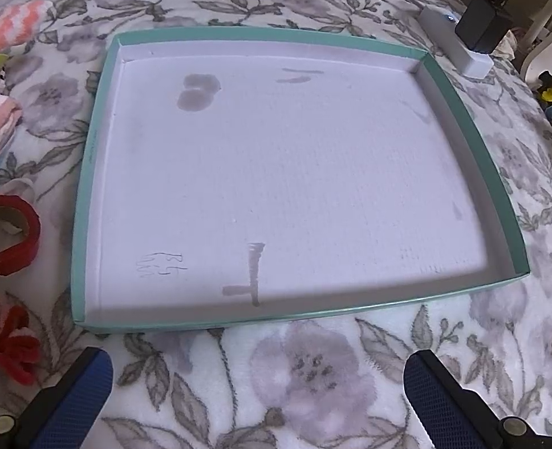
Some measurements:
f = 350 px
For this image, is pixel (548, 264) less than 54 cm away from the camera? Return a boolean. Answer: True
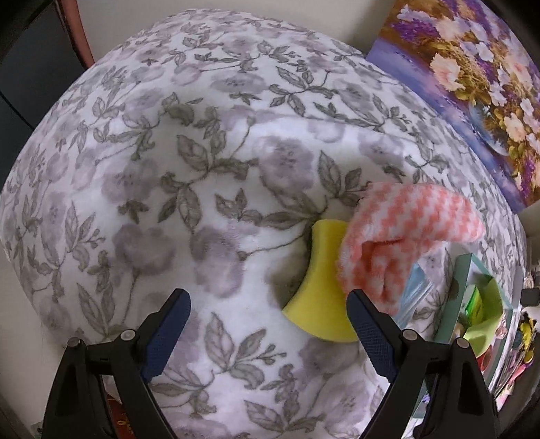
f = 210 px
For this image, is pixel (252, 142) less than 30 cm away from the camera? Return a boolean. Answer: True
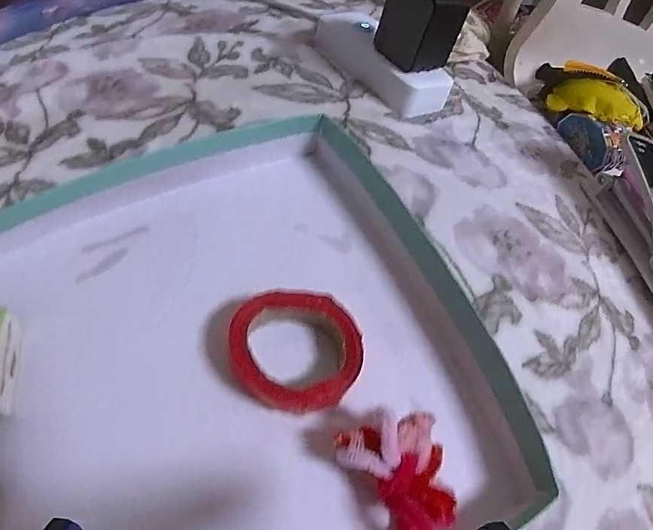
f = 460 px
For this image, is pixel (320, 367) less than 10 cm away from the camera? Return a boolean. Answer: False
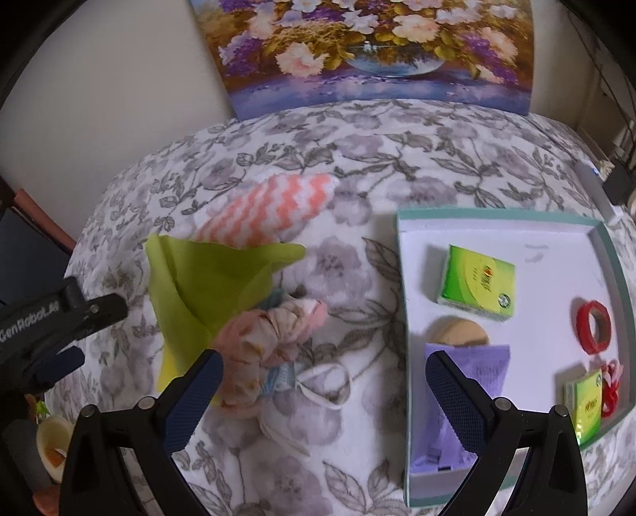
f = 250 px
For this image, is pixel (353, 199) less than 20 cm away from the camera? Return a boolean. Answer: False
